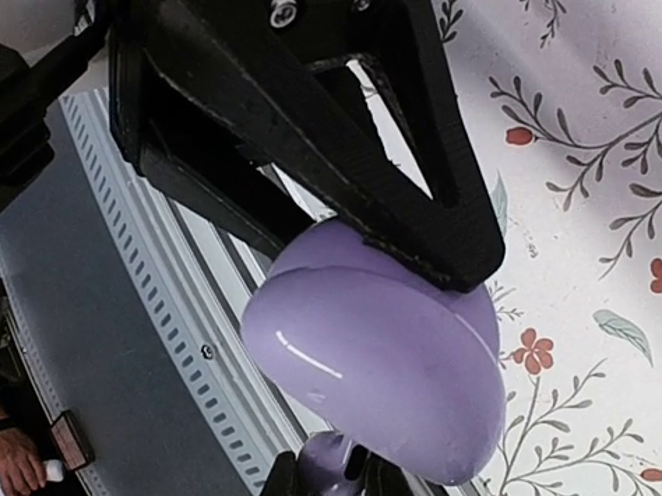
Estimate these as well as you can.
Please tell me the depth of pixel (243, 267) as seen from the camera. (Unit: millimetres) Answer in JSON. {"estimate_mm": 267}
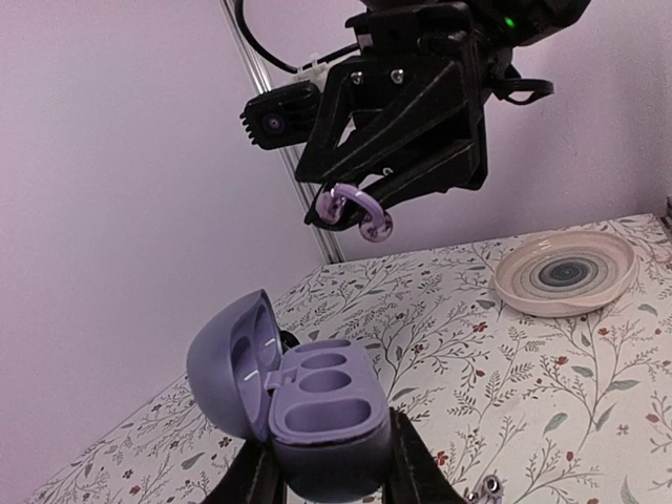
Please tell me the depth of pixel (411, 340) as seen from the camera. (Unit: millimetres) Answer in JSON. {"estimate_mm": 412}
